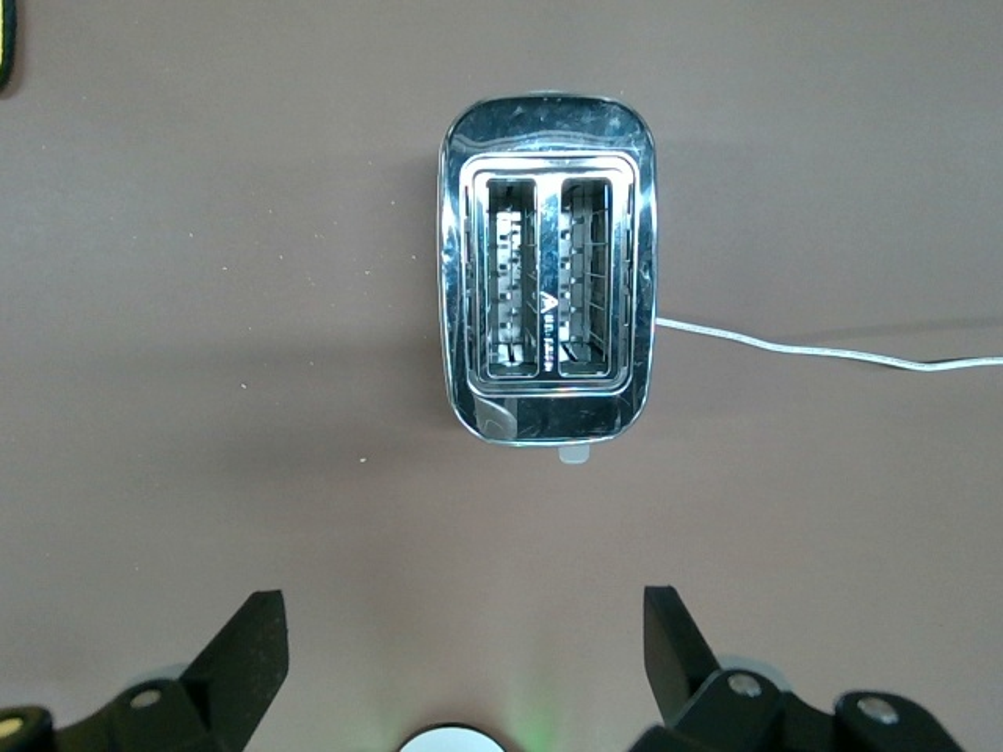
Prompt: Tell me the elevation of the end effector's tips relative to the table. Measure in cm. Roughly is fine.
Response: I'd estimate 46 cm.

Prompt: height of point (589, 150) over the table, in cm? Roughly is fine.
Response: Its height is 18 cm.

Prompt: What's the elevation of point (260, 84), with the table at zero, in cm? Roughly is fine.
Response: Its height is 0 cm.

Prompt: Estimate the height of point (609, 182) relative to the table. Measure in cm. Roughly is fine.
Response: Its height is 18 cm.

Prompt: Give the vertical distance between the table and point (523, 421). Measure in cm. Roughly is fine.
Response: Its height is 18 cm.

